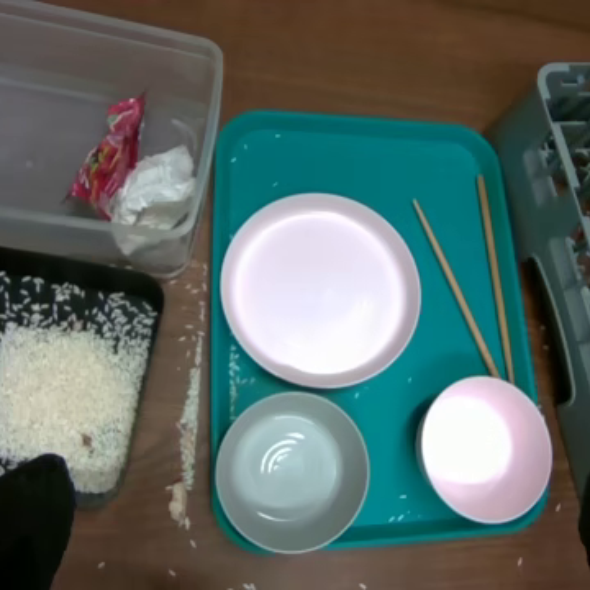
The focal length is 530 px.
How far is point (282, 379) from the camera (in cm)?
47.9
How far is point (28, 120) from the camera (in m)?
0.499
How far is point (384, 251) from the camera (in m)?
0.524
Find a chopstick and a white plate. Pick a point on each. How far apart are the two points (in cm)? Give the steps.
Chopstick: at (446, 267), depth ≈ 53.8 cm
White plate: at (322, 295), depth ≈ 50.6 cm
Offset across the image ≈ 12.8 cm
Depth offset = 53.8 − 50.6 = 3.2 cm
Straight-line distance = √(offset across the image² + depth offset²) = √(12.8² + 3.2²) = 13.2 cm
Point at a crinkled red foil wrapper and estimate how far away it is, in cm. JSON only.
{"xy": [110, 161], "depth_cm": 45.9}
